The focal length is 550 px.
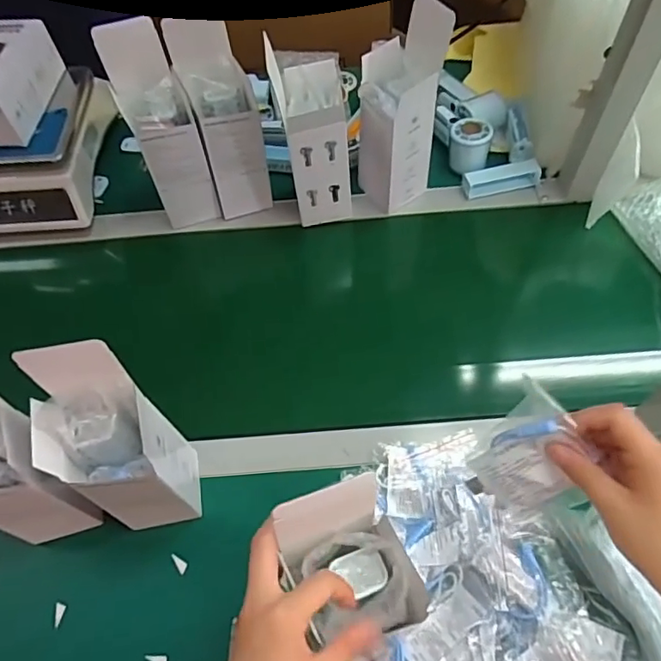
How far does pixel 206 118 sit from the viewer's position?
652 mm

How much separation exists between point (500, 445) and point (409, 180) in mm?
449

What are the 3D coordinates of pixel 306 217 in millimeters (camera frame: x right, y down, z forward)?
(-33, -152, 735)

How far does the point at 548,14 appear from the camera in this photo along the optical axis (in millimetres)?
645

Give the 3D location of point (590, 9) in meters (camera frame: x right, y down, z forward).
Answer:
(0.277, -0.343, 0.582)

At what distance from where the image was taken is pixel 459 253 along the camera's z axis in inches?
40.99

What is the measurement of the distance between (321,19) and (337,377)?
0.601 meters

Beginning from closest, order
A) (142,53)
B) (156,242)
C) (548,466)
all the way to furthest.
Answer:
(548,466) < (142,53) < (156,242)

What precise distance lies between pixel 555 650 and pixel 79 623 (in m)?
0.441

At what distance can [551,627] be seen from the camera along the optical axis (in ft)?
1.566

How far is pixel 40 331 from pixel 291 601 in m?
0.845

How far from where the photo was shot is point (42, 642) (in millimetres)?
517

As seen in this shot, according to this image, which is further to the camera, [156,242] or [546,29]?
[156,242]

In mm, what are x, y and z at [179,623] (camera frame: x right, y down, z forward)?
(-145, 281, 524)

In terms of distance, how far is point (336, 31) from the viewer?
0.903 m

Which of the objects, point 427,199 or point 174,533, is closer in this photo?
point 174,533

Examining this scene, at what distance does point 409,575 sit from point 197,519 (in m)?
0.284

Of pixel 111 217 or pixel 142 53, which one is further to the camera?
pixel 111 217

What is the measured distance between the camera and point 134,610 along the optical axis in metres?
0.527

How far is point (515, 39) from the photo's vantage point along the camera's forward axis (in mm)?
864

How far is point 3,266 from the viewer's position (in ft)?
2.630

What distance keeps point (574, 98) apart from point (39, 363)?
2.124 ft

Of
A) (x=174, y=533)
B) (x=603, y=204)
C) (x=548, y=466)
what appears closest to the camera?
(x=548, y=466)
